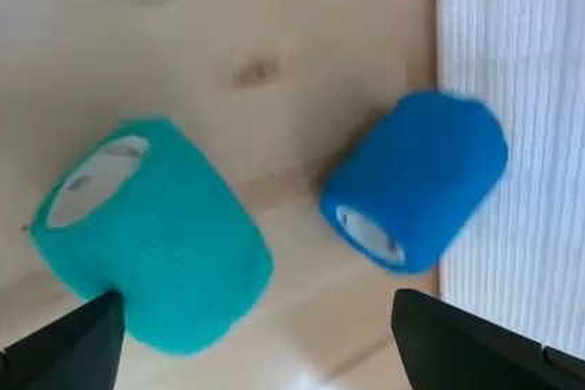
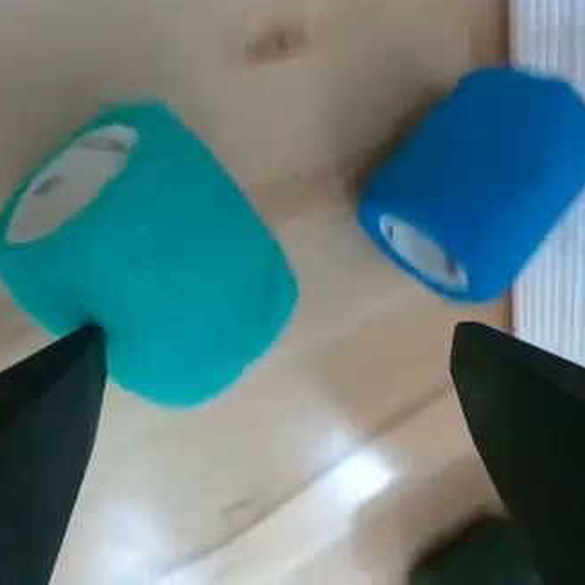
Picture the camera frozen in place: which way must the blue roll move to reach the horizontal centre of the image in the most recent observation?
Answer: left
